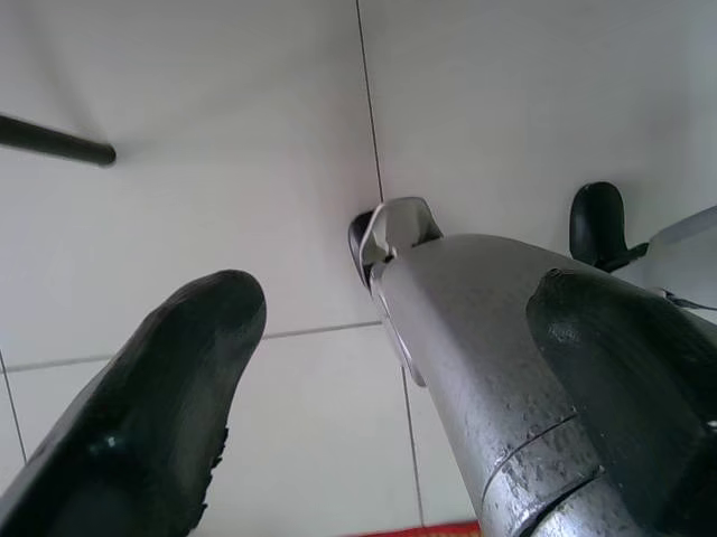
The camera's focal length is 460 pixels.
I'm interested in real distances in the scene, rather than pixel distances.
Going straight from pixel (331,342) to pixel (353,17) covers 43.3 cm.
The image puts pixel (124,141) at a depth of 58.0 cm.
Comparing pixel (331,342) with pixel (353,17), the nearer to the camera is pixel (353,17).
In camera coordinates, pixel (626,367) has a depth of 7.1 cm.
Between pixel (420,182) and pixel (402,471), the one that comes first in depth is pixel (420,182).
